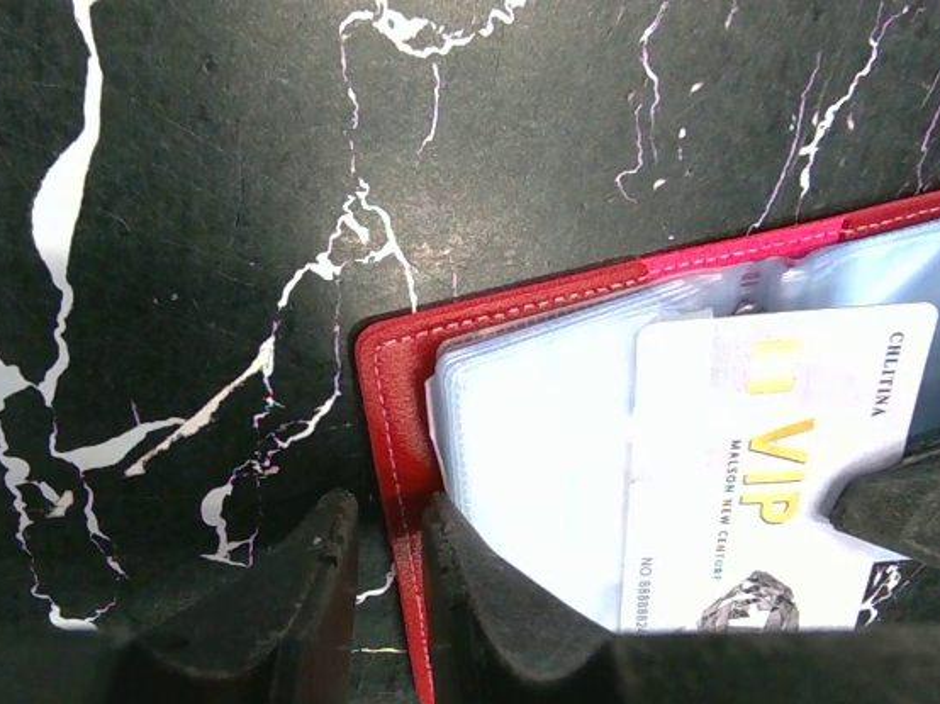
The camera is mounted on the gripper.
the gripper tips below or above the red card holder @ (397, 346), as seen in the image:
below
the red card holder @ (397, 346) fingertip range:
0.034 m
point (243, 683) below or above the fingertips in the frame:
below
